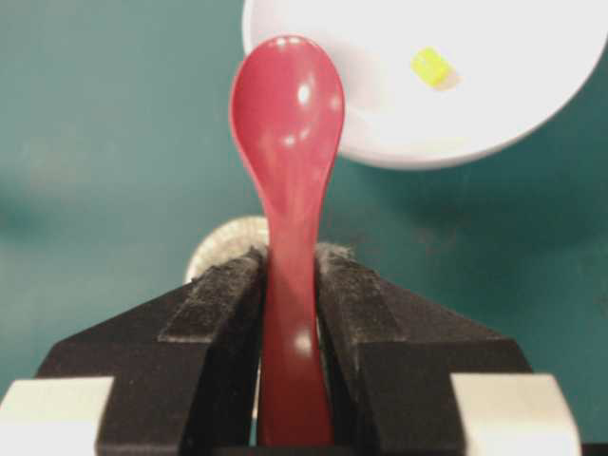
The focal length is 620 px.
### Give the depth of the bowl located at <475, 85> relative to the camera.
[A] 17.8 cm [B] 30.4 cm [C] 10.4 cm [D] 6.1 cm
B

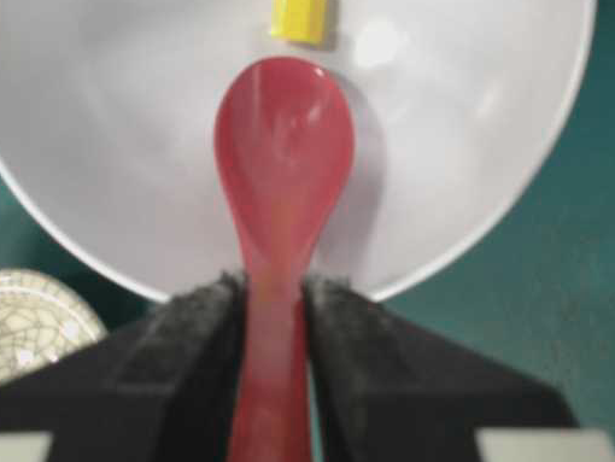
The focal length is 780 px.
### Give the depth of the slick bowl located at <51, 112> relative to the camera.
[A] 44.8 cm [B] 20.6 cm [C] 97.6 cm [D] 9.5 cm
B

